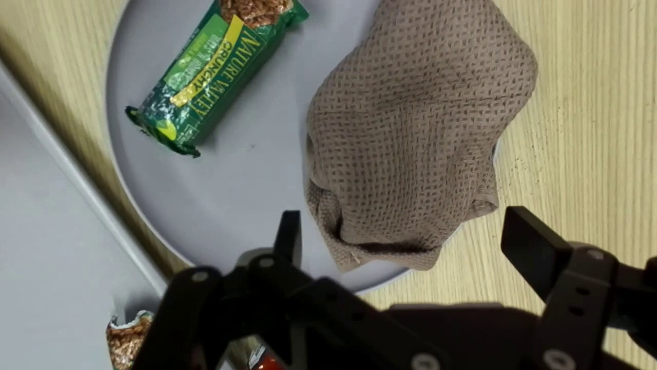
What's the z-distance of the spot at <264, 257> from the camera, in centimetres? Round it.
About 11cm from the camera.
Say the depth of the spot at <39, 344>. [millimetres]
Roughly 290mm.
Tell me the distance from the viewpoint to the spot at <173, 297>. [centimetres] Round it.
Estimated at 10cm.
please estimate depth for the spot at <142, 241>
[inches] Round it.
It's 11in away.
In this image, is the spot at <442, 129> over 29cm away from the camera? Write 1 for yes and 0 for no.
0
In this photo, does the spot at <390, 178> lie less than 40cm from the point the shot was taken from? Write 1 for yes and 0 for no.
1
